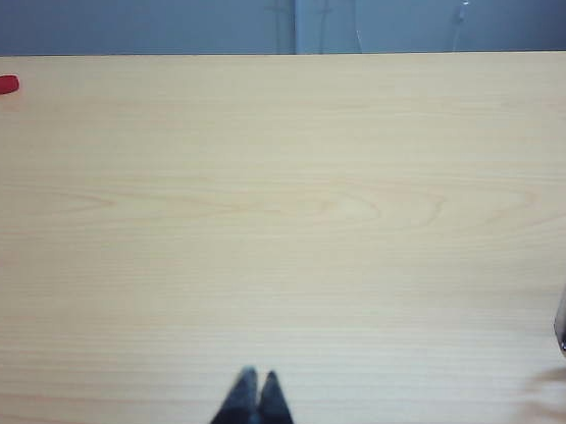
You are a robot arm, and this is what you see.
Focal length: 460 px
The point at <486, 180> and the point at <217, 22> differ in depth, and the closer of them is the point at <486, 180>.
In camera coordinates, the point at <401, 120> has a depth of 0.490 metres.
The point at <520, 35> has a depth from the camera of 1.740 metres.
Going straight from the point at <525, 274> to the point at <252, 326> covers 0.180 metres.
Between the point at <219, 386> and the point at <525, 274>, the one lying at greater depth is the point at <525, 274>.
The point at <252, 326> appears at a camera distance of 0.275 metres.
